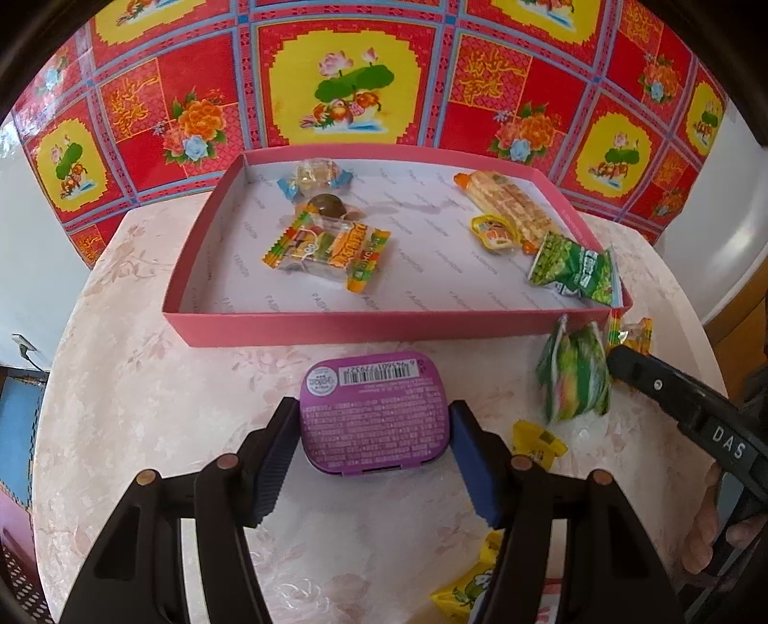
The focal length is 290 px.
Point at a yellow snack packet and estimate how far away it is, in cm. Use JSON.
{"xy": [532, 440], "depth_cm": 11.0}
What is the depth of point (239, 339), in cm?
13.5
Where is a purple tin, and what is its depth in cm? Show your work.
Pixel: (372, 412)
Edges: (301, 422), (446, 405)
Size in the image = √((446 − 301)² + (422 − 405)²) = 146 px
True size ≈ 5.7 cm
Distance from the camera = focal length × true size ÷ size in the image = 290 × 5.7 ÷ 146 = 11.3 cm
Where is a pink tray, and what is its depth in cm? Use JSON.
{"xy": [198, 328], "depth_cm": 12.2}
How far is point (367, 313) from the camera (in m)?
0.123
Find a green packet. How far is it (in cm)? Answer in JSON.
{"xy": [582, 271], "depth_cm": 15.2}
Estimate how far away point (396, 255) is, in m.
0.184
